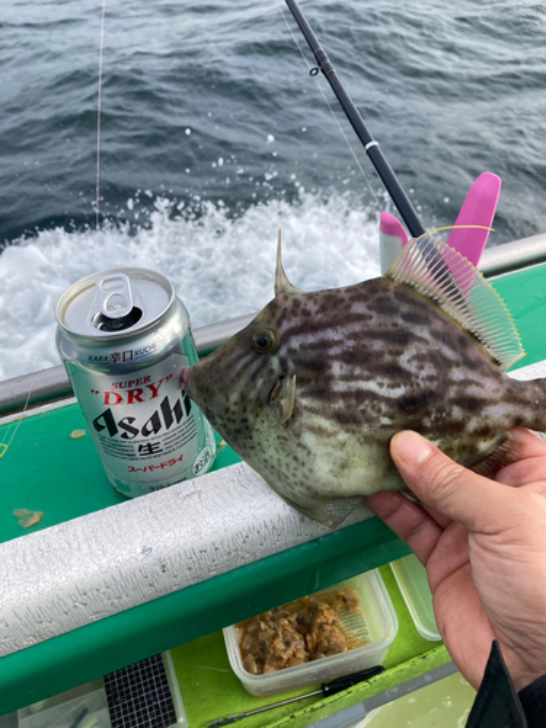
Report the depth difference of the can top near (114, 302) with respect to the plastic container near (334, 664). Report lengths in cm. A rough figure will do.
-10 centimetres
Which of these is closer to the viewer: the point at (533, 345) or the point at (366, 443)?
The point at (366, 443)
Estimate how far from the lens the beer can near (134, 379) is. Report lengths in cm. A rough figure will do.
33 centimetres
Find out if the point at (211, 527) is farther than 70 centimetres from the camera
No
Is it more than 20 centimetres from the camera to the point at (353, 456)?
Yes
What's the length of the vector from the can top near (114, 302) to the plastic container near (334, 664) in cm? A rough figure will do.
26 centimetres
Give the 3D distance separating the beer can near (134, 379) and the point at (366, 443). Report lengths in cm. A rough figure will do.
11 centimetres
